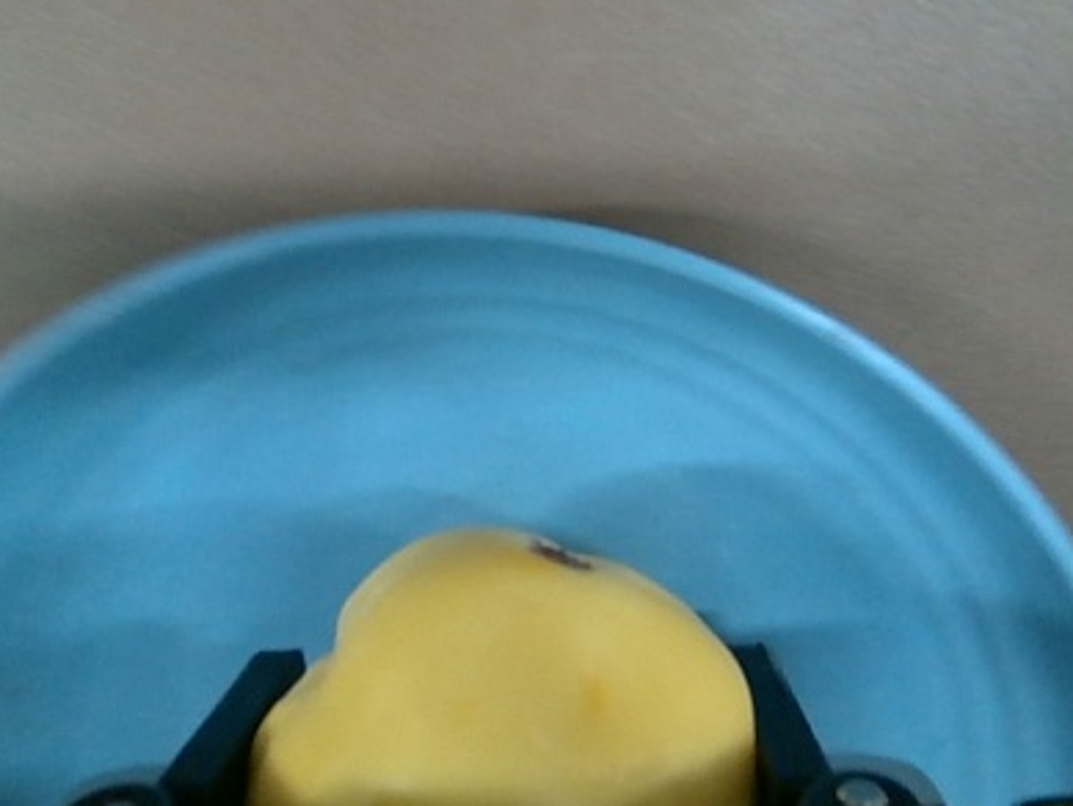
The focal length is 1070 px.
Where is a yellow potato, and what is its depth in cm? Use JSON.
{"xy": [503, 785], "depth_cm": 11.6}
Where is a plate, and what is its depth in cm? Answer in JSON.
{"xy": [153, 500], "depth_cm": 16.2}
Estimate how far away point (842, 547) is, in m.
0.15
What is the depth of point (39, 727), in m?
0.17
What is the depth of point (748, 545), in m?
0.16
